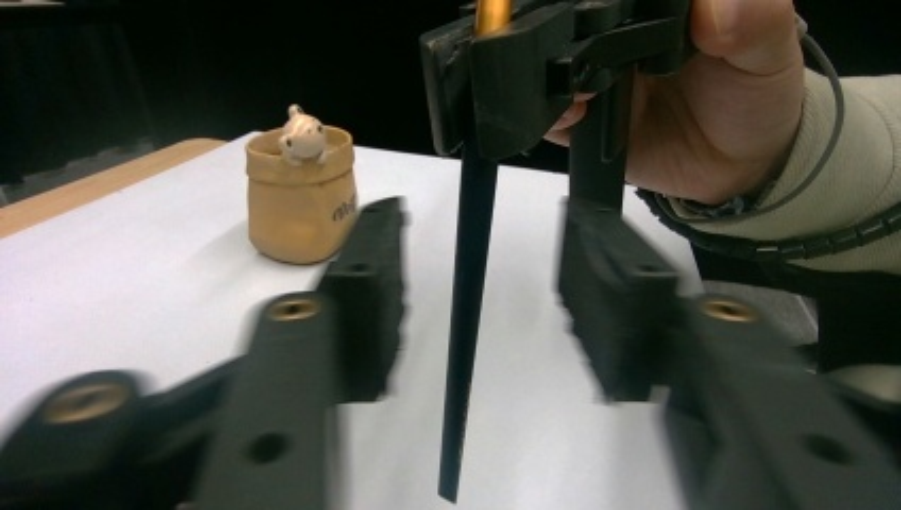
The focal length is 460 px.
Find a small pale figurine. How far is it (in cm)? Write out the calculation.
Location: (302, 141)
Edges: (302, 111), (302, 162)
Span in pixels = 162 − 111 = 51 px
Real span ≈ 3.1 cm
Distance = focal length × real span / span in pixels = 460 × 3.1 / 51 = 28.0 cm
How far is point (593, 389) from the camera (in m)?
0.24
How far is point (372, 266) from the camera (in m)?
0.08
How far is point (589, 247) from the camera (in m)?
0.09
